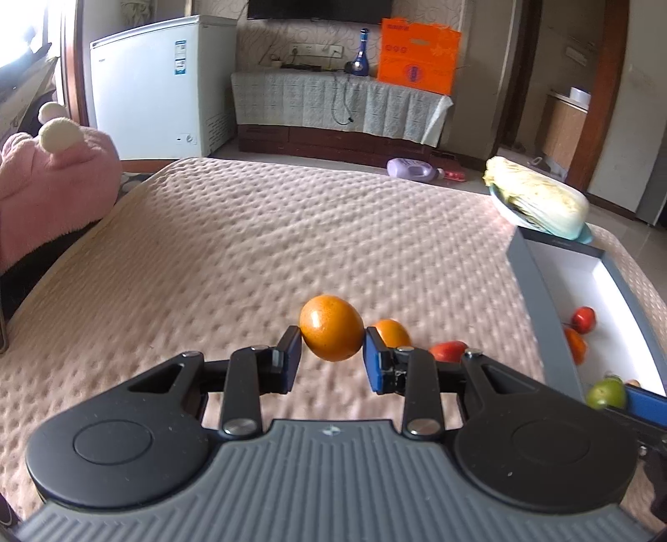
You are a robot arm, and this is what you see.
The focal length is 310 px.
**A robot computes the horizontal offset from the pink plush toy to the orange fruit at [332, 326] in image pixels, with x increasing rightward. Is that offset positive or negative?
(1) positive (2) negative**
(1) positive

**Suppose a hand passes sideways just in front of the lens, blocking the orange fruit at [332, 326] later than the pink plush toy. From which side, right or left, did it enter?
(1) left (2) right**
(1) left

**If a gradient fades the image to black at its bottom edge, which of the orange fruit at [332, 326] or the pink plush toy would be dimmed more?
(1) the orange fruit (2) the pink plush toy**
(1) the orange fruit

